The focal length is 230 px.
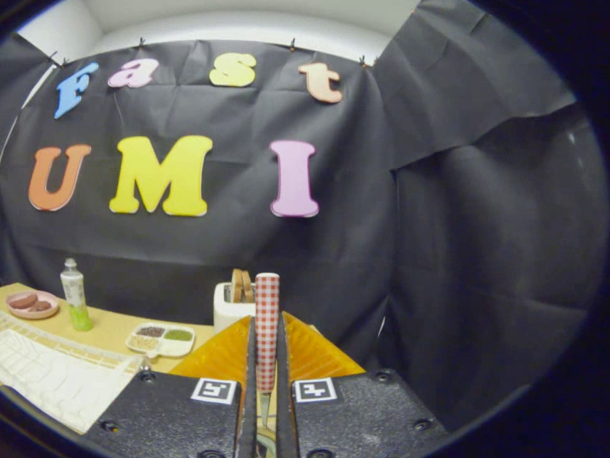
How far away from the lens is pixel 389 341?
2.701 ft

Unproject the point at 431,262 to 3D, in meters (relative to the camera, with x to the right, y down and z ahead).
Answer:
(0.439, 0.129, 0.703)

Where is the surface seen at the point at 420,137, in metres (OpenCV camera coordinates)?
(0.455, -0.387, 0.743)

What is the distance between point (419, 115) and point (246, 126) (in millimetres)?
677

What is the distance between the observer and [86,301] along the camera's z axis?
1.675 feet

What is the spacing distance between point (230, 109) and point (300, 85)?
350 millimetres

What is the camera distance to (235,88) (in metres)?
0.734

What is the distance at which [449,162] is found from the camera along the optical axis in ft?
2.053

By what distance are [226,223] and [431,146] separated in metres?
0.783

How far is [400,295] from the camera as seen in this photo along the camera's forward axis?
0.833m

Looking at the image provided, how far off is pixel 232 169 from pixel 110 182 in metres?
0.448

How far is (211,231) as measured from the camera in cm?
70.0

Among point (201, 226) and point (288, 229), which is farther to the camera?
point (288, 229)

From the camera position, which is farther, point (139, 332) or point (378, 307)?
point (378, 307)

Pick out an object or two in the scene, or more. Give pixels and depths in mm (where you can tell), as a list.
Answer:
- white toaster (230, 309)
- red-and-white checked spoon handle (266, 328)
- orange ribbed plate (220, 354)
- white wire dish rack (45, 372)
- divided white snack tray (162, 340): 436 mm
- pink dish (32, 304)

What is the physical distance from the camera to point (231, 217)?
28.45 inches

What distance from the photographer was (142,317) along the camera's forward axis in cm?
59.9
